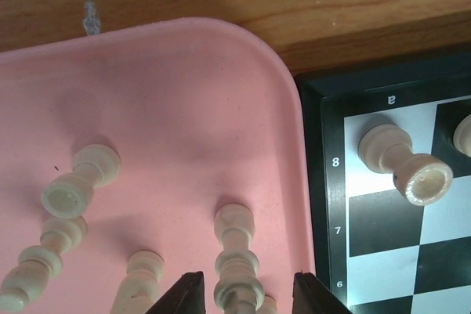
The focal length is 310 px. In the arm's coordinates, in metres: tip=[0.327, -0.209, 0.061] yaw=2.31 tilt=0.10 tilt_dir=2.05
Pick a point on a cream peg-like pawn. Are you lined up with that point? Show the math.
Cream peg-like pawn: at (23, 285)
Spot straight below the gripper: (249, 288)
Offset right in the image ≈ -0.073 m
Offset up in the image ≈ -0.001 m
Image right, in the arm's axes = (cos(yaw), sin(yaw)) = (cos(2.31), sin(2.31)) = (-0.674, 0.739)
Image up, in the arm's axes = (-sin(yaw), cos(yaw)) = (-0.739, -0.674)
Move = offset right × image right + offset up × image up = -0.073 × (-0.674, 0.739) + (-0.001) × (-0.739, -0.674) = (0.050, -0.053) m
Target = tip + move = (0.327, -0.209) + (0.050, -0.053) = (0.377, -0.262) m
Distance to move = √(0.050² + (-0.053)²) = 0.073 m
Lined up (within 0.02 m)? 0.073 ≥ 0.02, so no
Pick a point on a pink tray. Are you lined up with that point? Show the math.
Pink tray: at (193, 101)
Spot straight below the gripper: (249, 288)
Offset right in the image ≈ -0.016 m
Offset up in the image ≈ 0.050 m
Image right, in the arm's axes = (cos(yaw), sin(yaw)) = (cos(2.31), sin(2.31)) = (-0.674, 0.739)
Image up, in the arm's axes = (-sin(yaw), cos(yaw)) = (-0.739, -0.674)
Move = offset right × image right + offset up × image up = -0.016 × (-0.674, 0.739) + 0.050 × (-0.739, -0.674) = (-0.026, -0.046) m
Target = tip + move = (0.327, -0.209) + (-0.026, -0.046) = (0.301, -0.255) m
Distance to move = √((-0.026)² + (-0.046)²) = 0.053 m
Lined up (within 0.02 m)? 0.053 ≥ 0.02, so no
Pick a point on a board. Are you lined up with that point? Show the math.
Board: at (415, 269)
Spot straight below the gripper: (249, 288)
Offset right in the image ≈ 0.081 m
Offset up in the image ≈ -0.027 m, after correcting for the viewing angle (in raw pixels, the point is above the landing spot)
Image right, in the arm's axes = (cos(yaw), sin(yaw)) = (cos(2.31), sin(2.31)) = (-0.674, 0.739)
Image up, in the arm's axes = (-sin(yaw), cos(yaw)) = (-0.739, -0.674)
Move = offset right × image right + offset up × image up = 0.081 × (-0.674, 0.739) + (-0.027) × (-0.739, -0.674) = (-0.035, 0.078) m
Target = tip + move = (0.327, -0.209) + (-0.035, 0.078) = (0.292, -0.131) m
Distance to move = √((-0.035)² + 0.078²) = 0.085 m
Lined up (within 0.02 m)? 0.085 ≥ 0.02, so no
